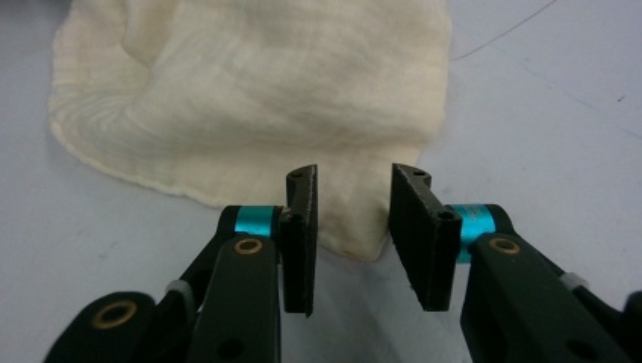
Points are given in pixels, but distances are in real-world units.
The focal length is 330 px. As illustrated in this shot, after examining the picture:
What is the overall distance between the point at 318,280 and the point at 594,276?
8.2 cm

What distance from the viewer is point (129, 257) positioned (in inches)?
4.29

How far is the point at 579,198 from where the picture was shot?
109mm

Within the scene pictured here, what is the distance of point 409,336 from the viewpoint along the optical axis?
0.301ft

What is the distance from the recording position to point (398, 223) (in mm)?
87

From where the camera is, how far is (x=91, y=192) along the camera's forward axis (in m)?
0.12

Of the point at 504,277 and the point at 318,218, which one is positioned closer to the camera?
the point at 504,277

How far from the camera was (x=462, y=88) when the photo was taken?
137mm

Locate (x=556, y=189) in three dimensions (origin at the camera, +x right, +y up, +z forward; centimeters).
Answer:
(8.0, -0.3, 11.1)

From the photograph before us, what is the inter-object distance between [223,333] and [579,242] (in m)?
0.11

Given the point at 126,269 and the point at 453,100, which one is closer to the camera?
the point at 126,269

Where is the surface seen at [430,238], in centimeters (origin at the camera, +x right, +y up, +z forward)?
(2.3, -1.2, 6.8)

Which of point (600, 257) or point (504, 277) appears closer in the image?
point (504, 277)

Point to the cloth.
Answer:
(250, 97)

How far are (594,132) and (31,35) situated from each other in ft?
0.89

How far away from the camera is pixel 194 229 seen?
0.11 m

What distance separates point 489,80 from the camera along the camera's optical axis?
13.8cm

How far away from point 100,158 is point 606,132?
0.631ft
